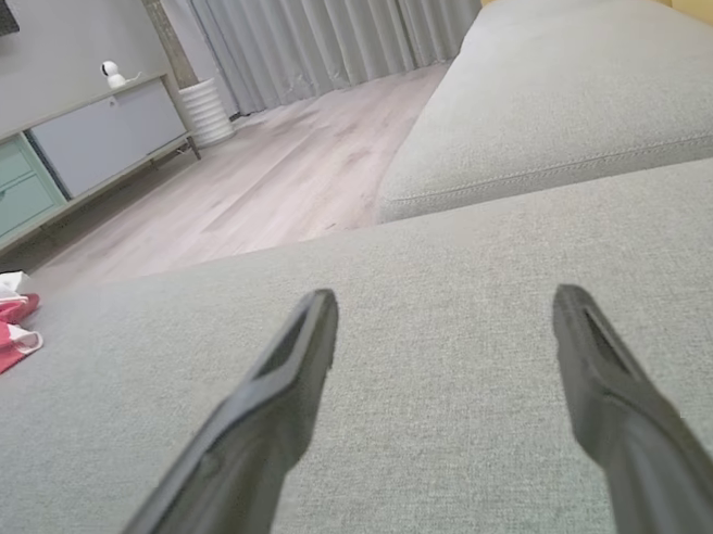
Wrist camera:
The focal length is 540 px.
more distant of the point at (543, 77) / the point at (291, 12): the point at (291, 12)
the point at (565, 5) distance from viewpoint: 5 feet
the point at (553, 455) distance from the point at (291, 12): 13 feet
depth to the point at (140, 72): 11 feet
